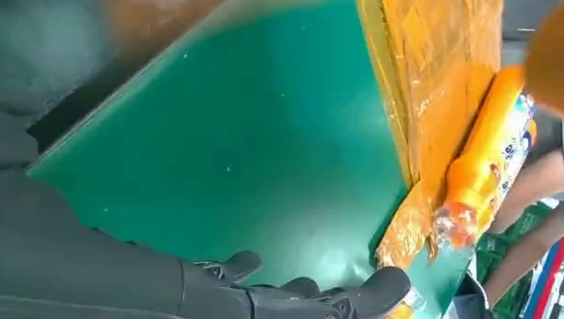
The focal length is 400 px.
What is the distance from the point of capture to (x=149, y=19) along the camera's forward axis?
0.22 metres

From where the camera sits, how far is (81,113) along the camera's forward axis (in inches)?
8.04

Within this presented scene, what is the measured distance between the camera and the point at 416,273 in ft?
2.07

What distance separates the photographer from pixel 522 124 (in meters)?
0.59

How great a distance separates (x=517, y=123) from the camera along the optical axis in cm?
58.0

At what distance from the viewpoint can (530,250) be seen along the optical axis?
1.06 meters
